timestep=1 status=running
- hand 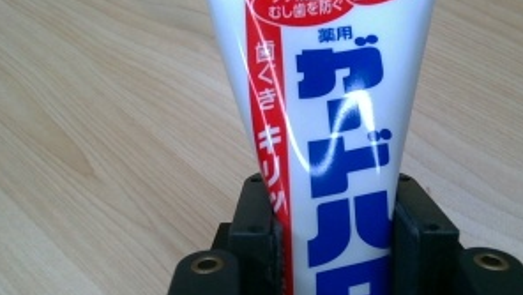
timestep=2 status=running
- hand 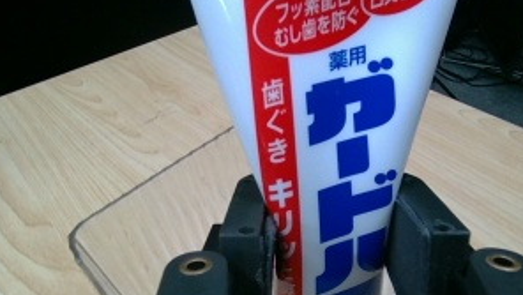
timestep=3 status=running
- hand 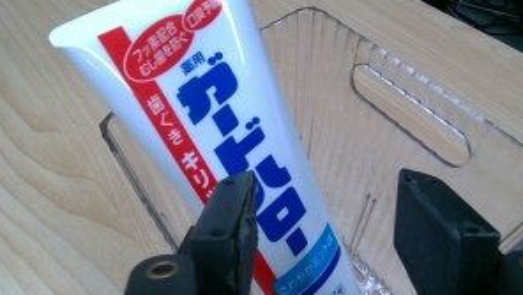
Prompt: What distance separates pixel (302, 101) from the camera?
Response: From the viewpoint of this photo, pixel (302, 101) is 17.1 cm away.

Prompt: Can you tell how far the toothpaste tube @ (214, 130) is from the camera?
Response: The camera is separated from the toothpaste tube @ (214, 130) by 11.9 cm.

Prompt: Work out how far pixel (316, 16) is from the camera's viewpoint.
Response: The distance between the lens and pixel (316, 16) is 14.5 cm.

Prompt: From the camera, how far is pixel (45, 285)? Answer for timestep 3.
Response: From the lens, pixel (45, 285) is about 20.0 cm away.

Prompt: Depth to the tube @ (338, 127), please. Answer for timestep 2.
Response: The tube @ (338, 127) is at a depth of 7.4 cm.

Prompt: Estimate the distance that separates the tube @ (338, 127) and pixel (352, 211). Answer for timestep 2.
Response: distance from the tube @ (338, 127) to pixel (352, 211) is roughly 1.9 cm

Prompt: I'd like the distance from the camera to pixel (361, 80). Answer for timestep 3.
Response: The z-distance from the camera to pixel (361, 80) is 14.2 cm.

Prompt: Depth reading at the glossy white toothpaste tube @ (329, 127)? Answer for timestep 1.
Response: Looking through the camera, the glossy white toothpaste tube @ (329, 127) is about 7.8 cm away.

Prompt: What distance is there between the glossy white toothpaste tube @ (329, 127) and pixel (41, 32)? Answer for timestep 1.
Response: The distance separating the glossy white toothpaste tube @ (329, 127) and pixel (41, 32) is roughly 27.8 cm.

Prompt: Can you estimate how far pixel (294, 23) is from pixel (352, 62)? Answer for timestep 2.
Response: Pixel (294, 23) lies at a distance from pixel (352, 62) of about 1.3 cm.

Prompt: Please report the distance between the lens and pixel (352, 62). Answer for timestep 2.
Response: Pixel (352, 62) appears at a camera distance of 6.9 cm.

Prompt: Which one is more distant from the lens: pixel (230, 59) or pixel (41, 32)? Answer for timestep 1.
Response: Comparing pixel (41, 32) and pixel (230, 59), the more distant object is pixel (41, 32).

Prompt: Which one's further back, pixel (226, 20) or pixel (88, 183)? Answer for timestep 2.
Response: Between pixel (226, 20) and pixel (88, 183), the one lying at greater depth is pixel (88, 183).

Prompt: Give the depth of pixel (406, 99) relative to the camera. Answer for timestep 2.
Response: Seen from the camera, pixel (406, 99) lies at a depth of 7.4 cm.

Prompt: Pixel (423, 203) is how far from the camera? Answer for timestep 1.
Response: Pixel (423, 203) lies at roughly 7.9 cm from the camera.

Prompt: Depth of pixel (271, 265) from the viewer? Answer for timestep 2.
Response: The distance between the lens and pixel (271, 265) is 7.7 cm.

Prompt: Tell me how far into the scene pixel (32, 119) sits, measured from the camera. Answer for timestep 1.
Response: The range from the camera to pixel (32, 119) is 25.5 cm.

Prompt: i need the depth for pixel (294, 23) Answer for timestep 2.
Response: Pixel (294, 23) lies at roughly 6.6 cm from the camera.

